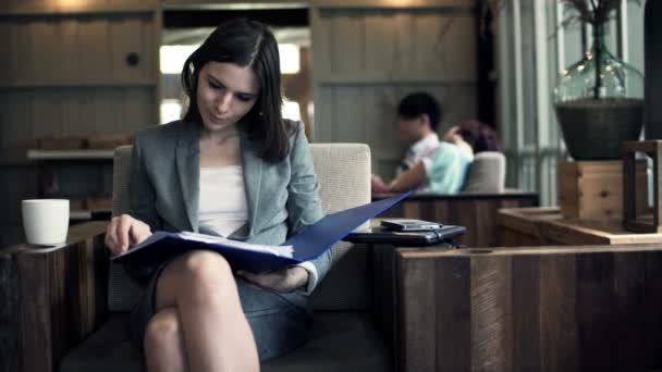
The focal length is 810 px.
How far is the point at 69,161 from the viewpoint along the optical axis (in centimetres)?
671

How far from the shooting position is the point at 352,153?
6.75 ft

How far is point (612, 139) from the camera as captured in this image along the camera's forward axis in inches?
88.1

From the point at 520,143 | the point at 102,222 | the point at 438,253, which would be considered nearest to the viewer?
the point at 438,253

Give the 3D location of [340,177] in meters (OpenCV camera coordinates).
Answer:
(0.02, -0.02, 2.04)

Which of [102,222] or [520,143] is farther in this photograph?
[520,143]

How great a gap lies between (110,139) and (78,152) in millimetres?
261

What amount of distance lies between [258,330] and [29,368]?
0.45 meters

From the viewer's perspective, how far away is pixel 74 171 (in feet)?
22.1

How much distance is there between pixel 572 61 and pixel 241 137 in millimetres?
3341

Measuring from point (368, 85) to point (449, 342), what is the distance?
5.40m

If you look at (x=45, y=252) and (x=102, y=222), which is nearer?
(x=45, y=252)

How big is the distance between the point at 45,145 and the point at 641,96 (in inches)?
202

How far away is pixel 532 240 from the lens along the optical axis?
2488 mm

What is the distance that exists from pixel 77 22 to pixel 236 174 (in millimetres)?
5393

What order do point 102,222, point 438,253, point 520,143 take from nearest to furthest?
point 438,253 < point 102,222 < point 520,143

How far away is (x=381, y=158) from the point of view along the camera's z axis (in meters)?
6.75

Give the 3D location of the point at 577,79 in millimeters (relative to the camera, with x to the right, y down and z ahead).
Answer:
(706, -304, 2326)

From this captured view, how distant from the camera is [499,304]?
5.01 feet

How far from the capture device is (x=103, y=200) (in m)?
6.13

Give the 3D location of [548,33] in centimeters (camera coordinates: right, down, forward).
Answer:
(138, -97, 514)

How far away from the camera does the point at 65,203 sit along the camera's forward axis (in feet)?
5.58
